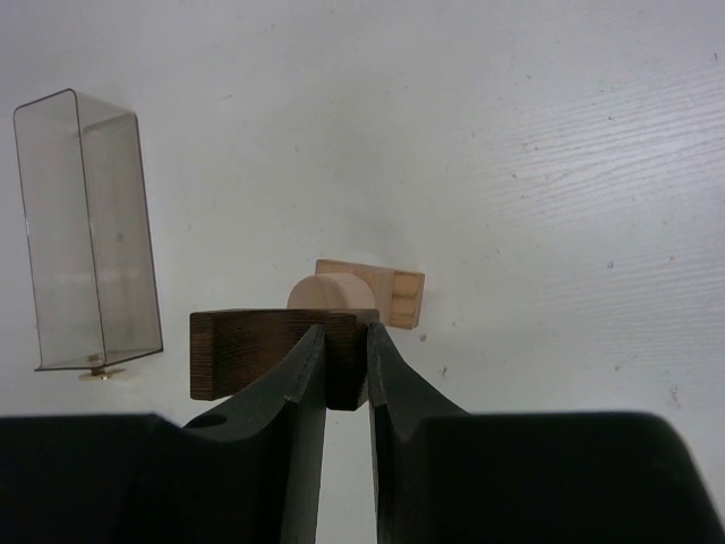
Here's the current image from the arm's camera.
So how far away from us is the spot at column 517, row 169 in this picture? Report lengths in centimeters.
29.4 centimeters or so.
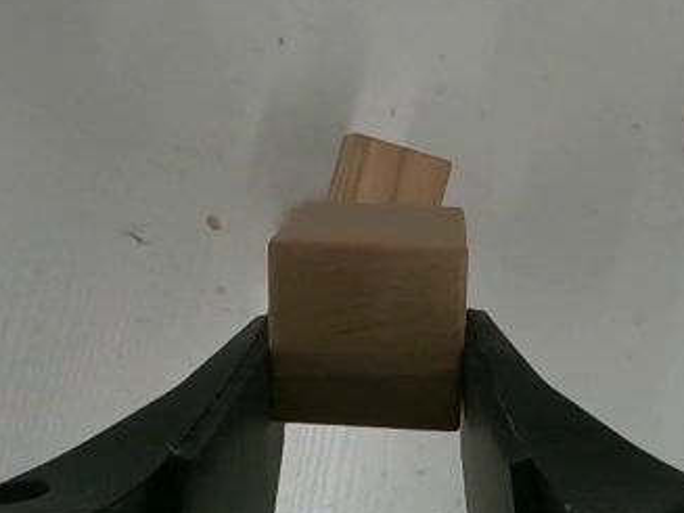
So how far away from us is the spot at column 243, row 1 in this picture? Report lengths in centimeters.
29.8 centimeters or so.
